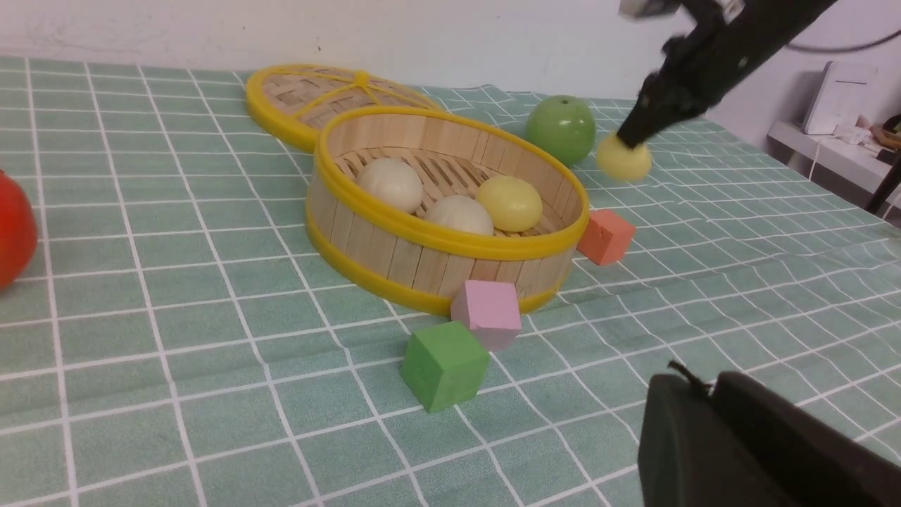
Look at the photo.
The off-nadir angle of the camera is 59 degrees.
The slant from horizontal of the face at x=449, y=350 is 1 degree.
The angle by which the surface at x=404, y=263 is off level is 89 degrees.
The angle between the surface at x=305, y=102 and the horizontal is 13 degrees.
